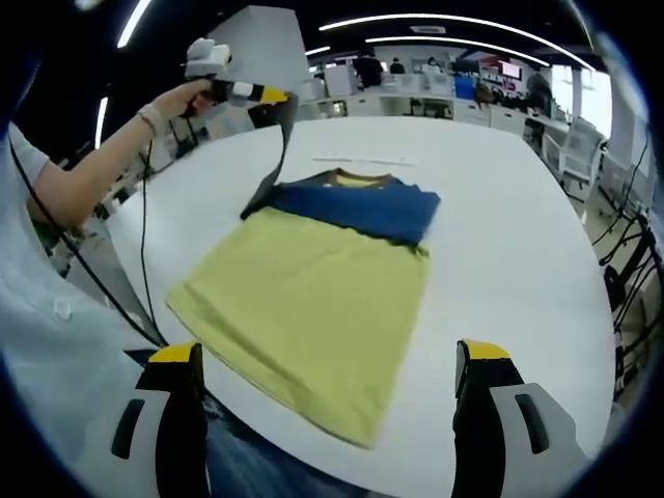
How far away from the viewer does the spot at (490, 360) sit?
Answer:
About 3 in.
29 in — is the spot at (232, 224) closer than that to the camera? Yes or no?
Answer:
Yes.
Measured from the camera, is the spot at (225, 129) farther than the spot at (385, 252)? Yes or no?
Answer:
Yes.
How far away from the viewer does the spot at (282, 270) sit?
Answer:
About 12 in.
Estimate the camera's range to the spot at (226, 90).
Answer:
About 10 in.
